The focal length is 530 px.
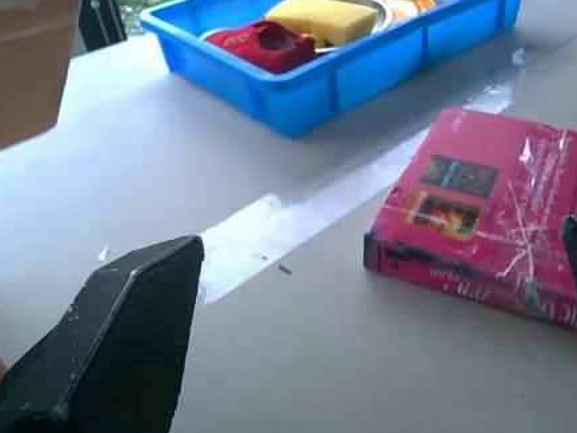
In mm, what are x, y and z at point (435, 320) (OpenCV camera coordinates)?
(78, 56, 275)

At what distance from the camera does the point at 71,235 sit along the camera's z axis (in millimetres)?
394

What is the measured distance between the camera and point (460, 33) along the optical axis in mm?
511

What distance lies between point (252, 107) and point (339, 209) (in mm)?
148

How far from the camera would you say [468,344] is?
259 millimetres

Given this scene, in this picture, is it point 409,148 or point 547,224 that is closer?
point 547,224

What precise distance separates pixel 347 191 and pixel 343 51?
125 millimetres

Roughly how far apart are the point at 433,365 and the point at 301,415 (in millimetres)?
68

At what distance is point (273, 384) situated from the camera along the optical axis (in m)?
0.262

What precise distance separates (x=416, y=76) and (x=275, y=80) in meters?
0.162

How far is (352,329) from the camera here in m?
0.280

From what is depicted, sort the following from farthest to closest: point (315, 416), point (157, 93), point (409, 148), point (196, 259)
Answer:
point (157, 93) → point (409, 148) → point (315, 416) → point (196, 259)

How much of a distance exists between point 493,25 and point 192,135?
0.335m

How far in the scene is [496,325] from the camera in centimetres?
26.5

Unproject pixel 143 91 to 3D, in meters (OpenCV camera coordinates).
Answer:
(-0.149, -0.130, 0.560)

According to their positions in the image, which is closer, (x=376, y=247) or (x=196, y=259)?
(x=196, y=259)

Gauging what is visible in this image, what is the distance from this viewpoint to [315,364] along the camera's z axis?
0.877 ft

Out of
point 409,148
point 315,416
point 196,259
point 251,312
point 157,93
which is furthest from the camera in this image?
point 157,93

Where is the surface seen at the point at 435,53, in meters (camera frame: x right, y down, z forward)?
(0.143, -0.158, 0.502)

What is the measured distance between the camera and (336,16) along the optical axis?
1.703 ft

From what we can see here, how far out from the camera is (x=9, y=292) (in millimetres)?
353

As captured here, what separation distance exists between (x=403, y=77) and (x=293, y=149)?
0.470 ft
